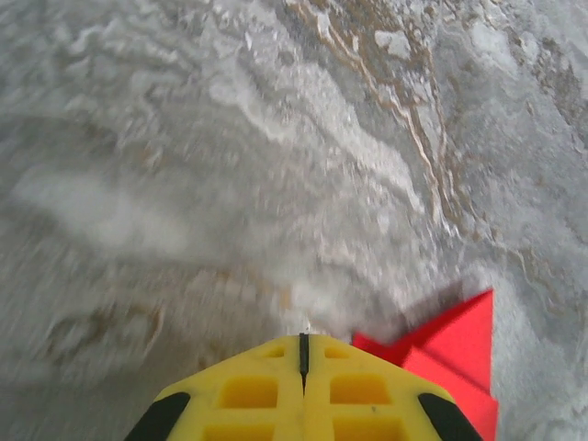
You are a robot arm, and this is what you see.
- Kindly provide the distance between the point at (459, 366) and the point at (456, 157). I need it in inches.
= 3.2
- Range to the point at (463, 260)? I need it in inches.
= 6.0
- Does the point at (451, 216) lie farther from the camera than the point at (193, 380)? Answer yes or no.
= yes
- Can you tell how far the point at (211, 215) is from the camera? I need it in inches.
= 3.4
